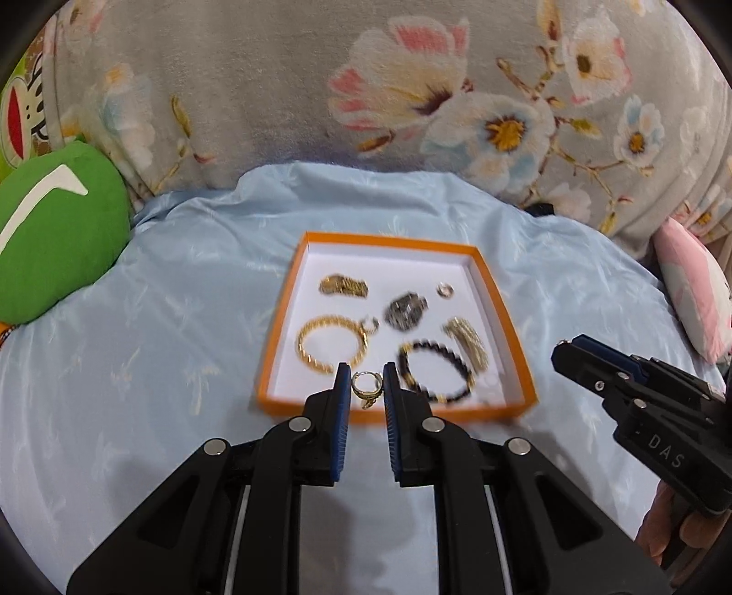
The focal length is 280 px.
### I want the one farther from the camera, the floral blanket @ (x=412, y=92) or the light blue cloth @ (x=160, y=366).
floral blanket

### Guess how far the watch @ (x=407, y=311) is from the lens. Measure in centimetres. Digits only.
25.8

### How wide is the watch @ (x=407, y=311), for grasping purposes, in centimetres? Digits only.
3.3

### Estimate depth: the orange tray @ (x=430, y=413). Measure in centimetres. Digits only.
8.5

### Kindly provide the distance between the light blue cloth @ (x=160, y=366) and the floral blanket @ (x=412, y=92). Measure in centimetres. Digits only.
42.0

